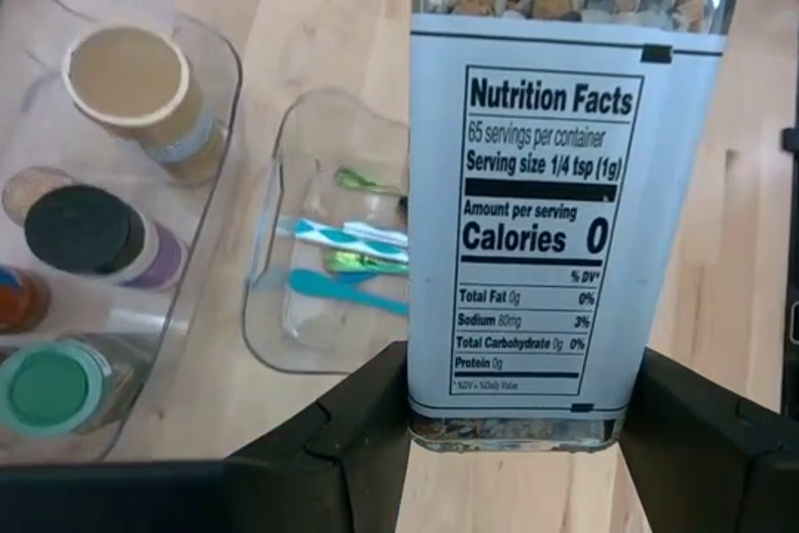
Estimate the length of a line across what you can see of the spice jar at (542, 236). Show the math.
Physical size ≈ 4.2 cm
Endpoints: (409, 231), (670, 242)
Apparent size = sqrt((670 - 409)^2 + (242 - 231)^2) = 261 px
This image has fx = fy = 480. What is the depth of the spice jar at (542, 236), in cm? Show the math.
Distance from the camera = focal length * physical size / apparent size = 480 * 4.2 / 261 = 7.7 cm
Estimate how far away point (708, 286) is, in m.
0.477
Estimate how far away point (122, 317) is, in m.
0.334
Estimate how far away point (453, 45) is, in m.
0.063
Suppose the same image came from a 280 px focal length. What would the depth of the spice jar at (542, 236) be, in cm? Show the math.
Distance from the camera = focal length * physical size / apparent size = 280 * 4.2 / 261 = 4.5 cm
